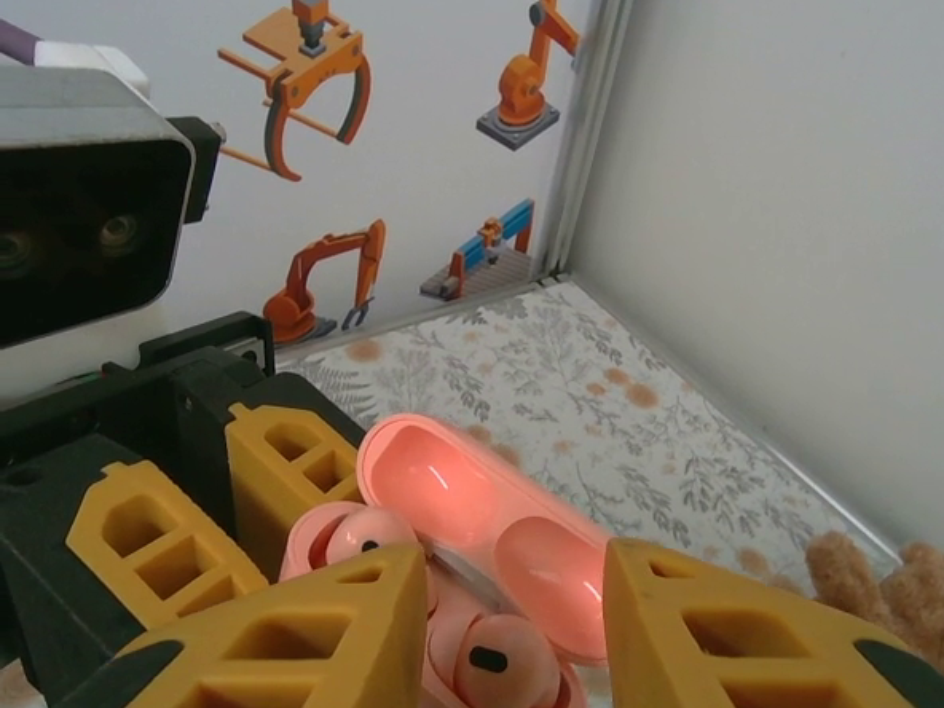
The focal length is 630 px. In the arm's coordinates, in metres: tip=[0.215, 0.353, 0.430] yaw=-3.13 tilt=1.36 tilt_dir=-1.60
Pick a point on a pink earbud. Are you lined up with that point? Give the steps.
Pink earbud: pixel (507, 670)
Spot straight below the gripper: (501, 620)
Offset right in the image ~ 0.002 m
Offset up in the image ~ -0.007 m
Image right, in the arm's axes = (cos(yaw), sin(yaw)) = (cos(-3.13), sin(-3.13)) = (-1.000, -0.012)
Image up, in the arm's axes = (-sin(yaw), cos(yaw)) = (0.012, -1.000)
Move = offset right * image right + offset up * image up = 0.002 * (-1.000, -0.012) + (-0.007) * (0.012, -1.000) = (-0.002, 0.007) m
New position = tip + move = (0.215, 0.353) + (-0.002, 0.007) = (0.213, 0.360) m
Length of the move = sqrt((-0.002)**2 + 0.007**2) = 0.007 m
Lined up (within 0.02 m)? 0.007 < 0.02, so yes
